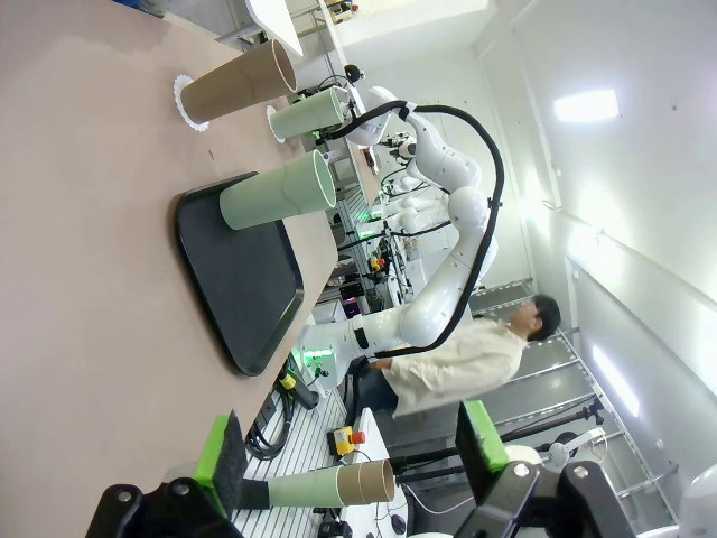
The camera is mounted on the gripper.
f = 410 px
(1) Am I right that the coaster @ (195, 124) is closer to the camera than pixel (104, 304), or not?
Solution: Nope
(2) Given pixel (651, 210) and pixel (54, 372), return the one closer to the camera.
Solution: Pixel (54, 372)
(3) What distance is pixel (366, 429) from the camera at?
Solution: 1.292 m
